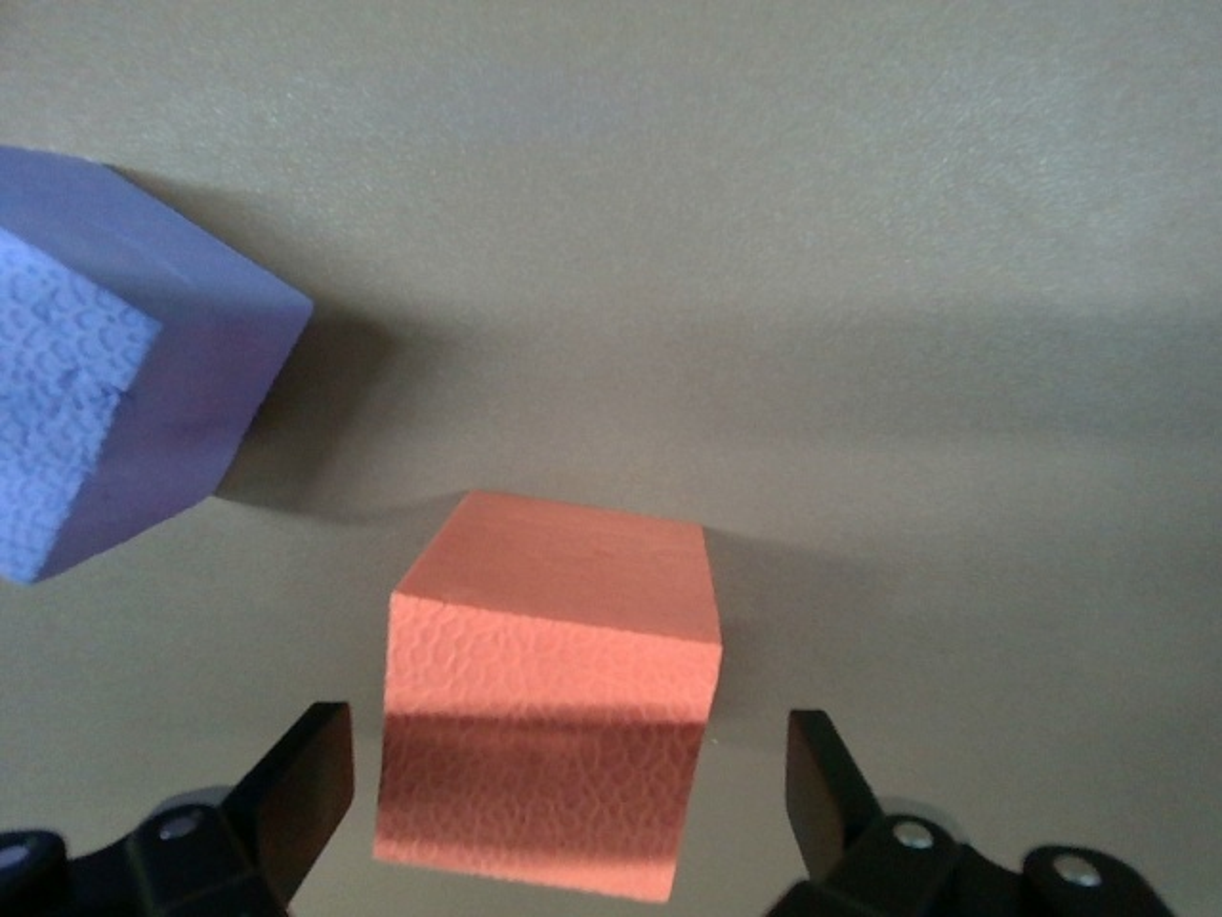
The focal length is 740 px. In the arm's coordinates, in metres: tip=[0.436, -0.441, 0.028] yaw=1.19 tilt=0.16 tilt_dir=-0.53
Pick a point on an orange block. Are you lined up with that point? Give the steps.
Orange block: pixel (552, 715)
Going straight down, the gripper lands at: (570, 746)
Gap right in the picture ≈ 0.000 m
Gap up in the picture ≈ 0.025 m
Picture right, in the arm's axes = (cos(yaw), sin(yaw)) = (cos(1.19), sin(1.19)) = (0.372, 0.928)
Picture up, in the arm's axes = (-sin(yaw), cos(yaw)) = (-0.928, 0.372)
Move = gap right × picture right + gap up × picture up = 0.000 × (0.372, 0.928) + 0.025 × (-0.928, 0.372) = (-0.023, 0.009) m
Target = tip + move = (0.436, -0.441) + (-0.023, 0.009) = (0.413, -0.432) m
Distance to move = √((-0.023)² + 0.009²) = 0.025 m
Lined up (within 0.02 m)? 0.025 ≥ 0.02, so no
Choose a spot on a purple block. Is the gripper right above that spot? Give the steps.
Purple block: pixel (115, 430)
Going straight down, the gripper lands at: (570, 746)
Gap right in the picture ≈ -0.074 m
Gap up in the picture ≈ 0.077 m
Picture right, in the arm's axes = (cos(yaw), sin(yaw)) = (cos(1.19), sin(1.19)) = (0.372, 0.928)
Picture up, in the arm's axes = (-sin(yaw), cos(yaw)) = (-0.928, 0.372)
Move = gap right × picture right + gap up × picture up = -0.074 × (0.372, 0.928) + 0.077 × (-0.928, 0.372) = (-0.099, -0.040) m
Target = tip + move = (0.436, -0.441) + (-0.099, -0.040) = (0.337, -0.481) m
Distance to move = √((-0.099)² + (-0.040)²) = 0.107 m
Lined up (within 0.02 m)? 0.107 ≥ 0.02, so no
